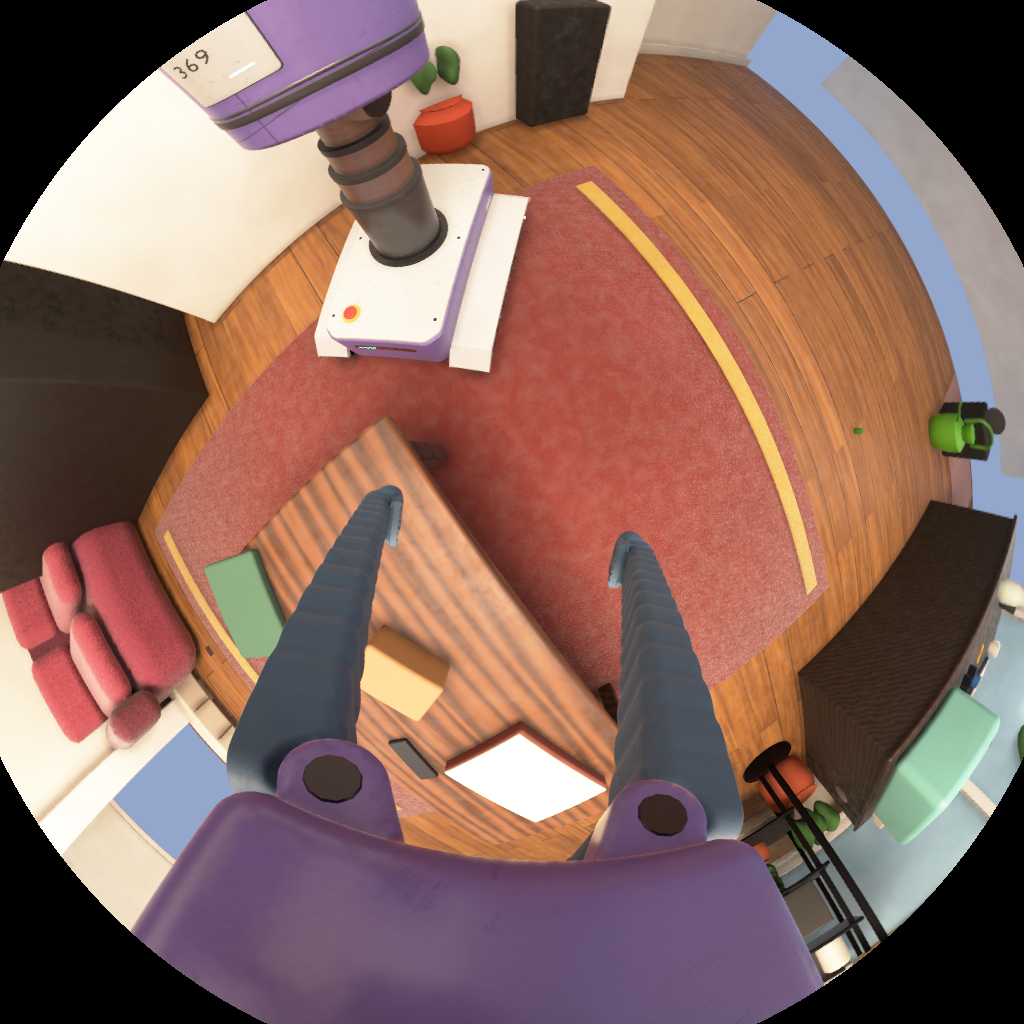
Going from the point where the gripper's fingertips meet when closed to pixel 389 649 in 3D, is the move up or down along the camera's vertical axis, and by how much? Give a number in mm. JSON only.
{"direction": "down", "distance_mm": 198}

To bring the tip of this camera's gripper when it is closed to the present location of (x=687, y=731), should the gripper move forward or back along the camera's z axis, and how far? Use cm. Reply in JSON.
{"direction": "back", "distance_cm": 23.9}

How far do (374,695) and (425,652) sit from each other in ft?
0.389

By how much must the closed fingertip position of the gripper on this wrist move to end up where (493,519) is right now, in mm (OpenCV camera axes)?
(-48, 1, 650)

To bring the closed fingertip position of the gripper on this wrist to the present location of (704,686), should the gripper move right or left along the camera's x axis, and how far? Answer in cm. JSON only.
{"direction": "right", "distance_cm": 6.2}

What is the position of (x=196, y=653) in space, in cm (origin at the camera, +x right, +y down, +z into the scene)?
(-159.8, 71.7, 109.9)

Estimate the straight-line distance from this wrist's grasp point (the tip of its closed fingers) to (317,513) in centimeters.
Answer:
38.5

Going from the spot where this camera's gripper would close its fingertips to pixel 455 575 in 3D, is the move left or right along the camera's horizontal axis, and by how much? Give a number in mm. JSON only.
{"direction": "left", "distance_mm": 85}

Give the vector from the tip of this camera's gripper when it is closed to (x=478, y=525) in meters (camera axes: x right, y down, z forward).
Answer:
(-0.090, 0.018, 0.653)

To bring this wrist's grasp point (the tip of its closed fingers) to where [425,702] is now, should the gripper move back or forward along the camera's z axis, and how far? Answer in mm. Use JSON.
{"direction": "forward", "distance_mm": 178}

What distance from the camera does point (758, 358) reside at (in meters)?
0.870

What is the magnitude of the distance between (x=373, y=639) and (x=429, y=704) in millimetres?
139

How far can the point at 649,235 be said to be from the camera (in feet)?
2.603

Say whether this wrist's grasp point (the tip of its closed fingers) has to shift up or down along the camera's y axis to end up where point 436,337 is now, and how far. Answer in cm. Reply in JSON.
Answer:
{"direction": "up", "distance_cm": 39.4}

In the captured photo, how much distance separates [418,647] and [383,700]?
0.372 ft

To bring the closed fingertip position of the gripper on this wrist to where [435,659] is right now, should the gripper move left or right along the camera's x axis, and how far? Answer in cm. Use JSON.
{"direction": "left", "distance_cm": 12.7}

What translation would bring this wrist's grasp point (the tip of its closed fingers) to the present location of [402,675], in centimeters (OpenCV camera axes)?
(-16.7, 23.5, 16.9)

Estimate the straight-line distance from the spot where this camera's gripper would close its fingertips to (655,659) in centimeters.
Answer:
21.2

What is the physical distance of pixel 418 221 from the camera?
497 millimetres

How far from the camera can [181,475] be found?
3.117ft
